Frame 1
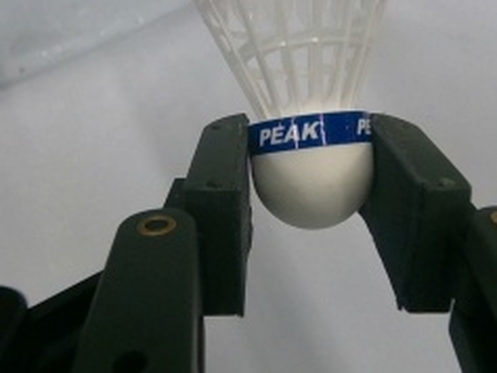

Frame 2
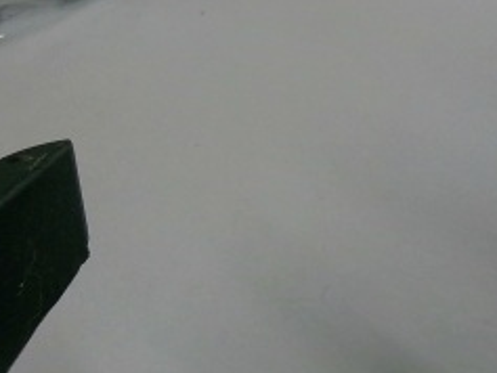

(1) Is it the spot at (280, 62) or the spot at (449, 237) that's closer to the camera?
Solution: Going with the spot at (449, 237).
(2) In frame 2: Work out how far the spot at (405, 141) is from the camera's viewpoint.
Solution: It's about 20.2 cm away.
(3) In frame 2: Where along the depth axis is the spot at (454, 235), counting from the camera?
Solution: It's roughly 16.5 cm from the lens.
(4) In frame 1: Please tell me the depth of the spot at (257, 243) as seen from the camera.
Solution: Roughly 20.0 cm from the viewpoint.
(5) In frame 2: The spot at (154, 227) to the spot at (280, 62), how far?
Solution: Roughly 12.9 cm.
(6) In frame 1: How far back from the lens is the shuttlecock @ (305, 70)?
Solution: Approximately 9.6 cm.
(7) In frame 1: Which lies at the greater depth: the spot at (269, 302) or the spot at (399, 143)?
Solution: The spot at (269, 302) is further away.
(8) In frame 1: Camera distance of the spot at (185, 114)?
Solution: Maybe 22.4 cm.
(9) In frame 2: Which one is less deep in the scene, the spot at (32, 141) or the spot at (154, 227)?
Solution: Going with the spot at (154, 227).
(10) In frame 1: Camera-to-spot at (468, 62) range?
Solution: 21.7 cm from the camera.
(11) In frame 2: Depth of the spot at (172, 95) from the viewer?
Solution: The depth is 26.4 cm.
